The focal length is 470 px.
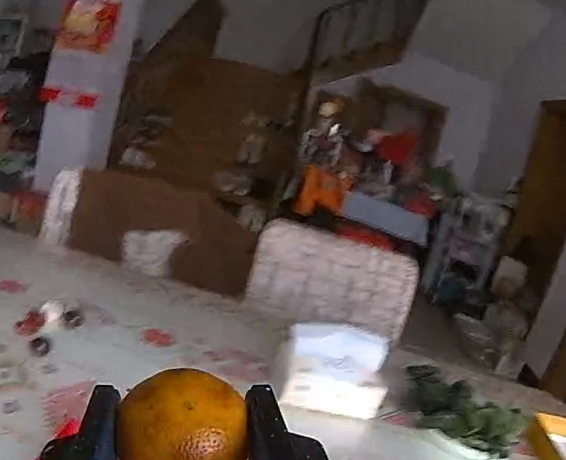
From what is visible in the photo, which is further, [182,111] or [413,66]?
[413,66]

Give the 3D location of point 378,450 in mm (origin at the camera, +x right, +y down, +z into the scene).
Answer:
(132, 272, 544)

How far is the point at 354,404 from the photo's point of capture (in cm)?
59.1

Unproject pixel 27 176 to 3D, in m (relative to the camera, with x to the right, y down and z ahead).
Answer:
(-1.498, -0.347, 2.496)

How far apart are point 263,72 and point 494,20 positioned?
2.433 m

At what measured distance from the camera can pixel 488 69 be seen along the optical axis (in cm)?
442.0

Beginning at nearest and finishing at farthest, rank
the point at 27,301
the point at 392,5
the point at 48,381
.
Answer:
the point at 48,381
the point at 27,301
the point at 392,5

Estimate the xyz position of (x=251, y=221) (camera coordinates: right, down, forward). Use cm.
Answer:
(-21.2, -5.4, 320.0)

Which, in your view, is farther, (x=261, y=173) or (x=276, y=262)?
(x=261, y=173)

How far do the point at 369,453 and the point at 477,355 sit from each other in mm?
2978

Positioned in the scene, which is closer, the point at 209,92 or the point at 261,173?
the point at 261,173

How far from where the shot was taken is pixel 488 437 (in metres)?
0.564

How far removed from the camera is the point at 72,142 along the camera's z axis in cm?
253.0

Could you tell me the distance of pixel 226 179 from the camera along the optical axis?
358.6 cm

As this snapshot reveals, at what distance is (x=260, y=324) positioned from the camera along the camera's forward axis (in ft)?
2.635

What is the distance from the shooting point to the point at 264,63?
4768mm

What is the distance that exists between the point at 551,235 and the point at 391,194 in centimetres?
147.1

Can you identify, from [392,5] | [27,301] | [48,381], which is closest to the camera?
[48,381]

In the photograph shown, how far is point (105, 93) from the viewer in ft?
8.514

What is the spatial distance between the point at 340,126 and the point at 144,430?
340.7cm

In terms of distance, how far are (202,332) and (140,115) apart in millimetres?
3429

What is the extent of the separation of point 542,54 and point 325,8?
231.6cm

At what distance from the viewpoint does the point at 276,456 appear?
0.288ft
